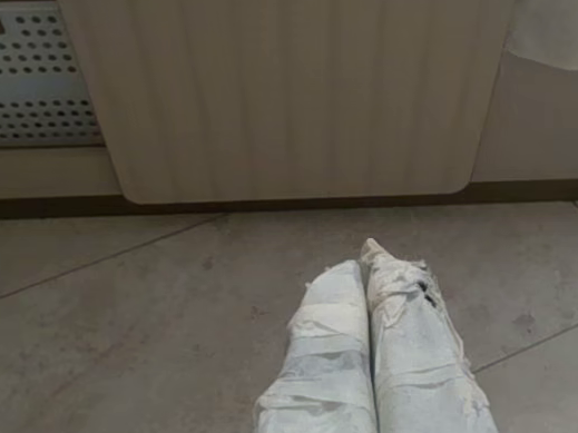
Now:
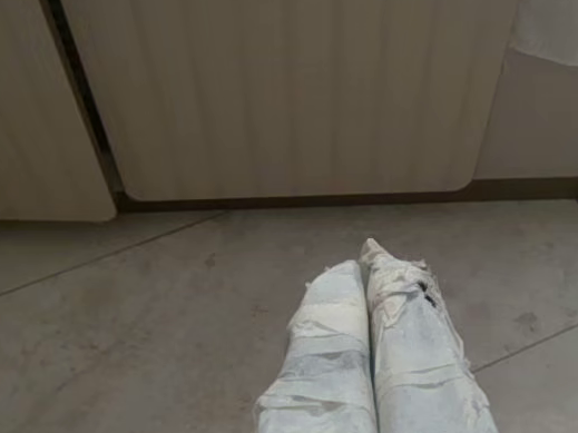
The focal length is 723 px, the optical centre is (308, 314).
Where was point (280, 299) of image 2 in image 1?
[278, 302]
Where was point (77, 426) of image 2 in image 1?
[75, 429]
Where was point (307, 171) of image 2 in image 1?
[305, 174]
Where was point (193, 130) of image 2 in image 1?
[190, 134]
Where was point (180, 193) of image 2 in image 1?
[178, 196]
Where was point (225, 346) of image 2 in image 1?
[223, 349]
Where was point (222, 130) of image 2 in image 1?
[219, 133]
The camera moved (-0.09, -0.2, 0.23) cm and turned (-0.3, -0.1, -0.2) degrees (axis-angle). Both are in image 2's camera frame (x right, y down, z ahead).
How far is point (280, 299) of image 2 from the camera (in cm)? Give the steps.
Match in image 1: (278, 302)
Lens distortion: small
With the camera's turn undone = (278, 302) rotated by (0.3, 0.1, 0.2) degrees = (279, 298)
Shift in x = 279 - 280 = -1 px, too small to triangulate
Estimated depth: about 85.8 cm
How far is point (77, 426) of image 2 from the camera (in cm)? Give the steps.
Match in image 1: (75, 429)
Lens distortion: small
With the camera's turn undone = (75, 429) rotated by (0.3, 0.1, 0.2) degrees = (76, 424)
Shift in y = 424 - 426 = -2 px, too small to triangulate
Estimated depth: about 77.6 cm
